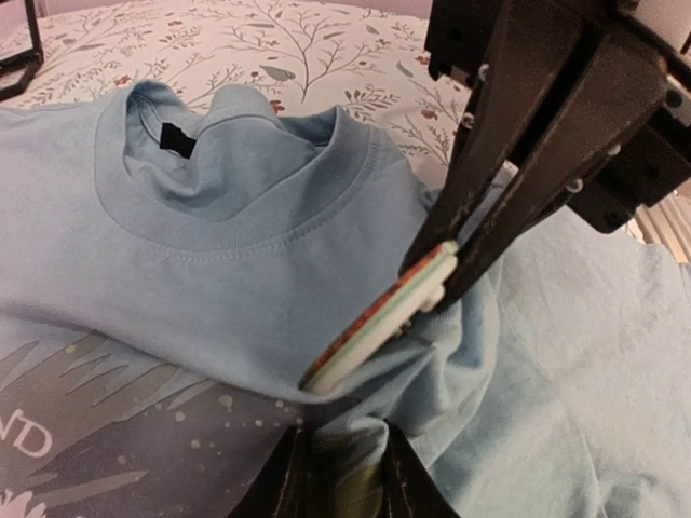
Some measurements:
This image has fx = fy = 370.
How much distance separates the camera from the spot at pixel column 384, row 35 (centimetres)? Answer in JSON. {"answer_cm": 31.6}
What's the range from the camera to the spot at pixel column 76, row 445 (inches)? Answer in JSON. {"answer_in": 3.5}
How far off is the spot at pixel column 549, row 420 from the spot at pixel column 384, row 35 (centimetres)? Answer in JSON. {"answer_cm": 34.5}
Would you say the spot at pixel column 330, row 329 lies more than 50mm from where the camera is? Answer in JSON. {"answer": true}
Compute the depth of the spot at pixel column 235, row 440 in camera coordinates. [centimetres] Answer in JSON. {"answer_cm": 10.1}
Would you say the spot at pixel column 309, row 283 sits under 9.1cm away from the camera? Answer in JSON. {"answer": false}
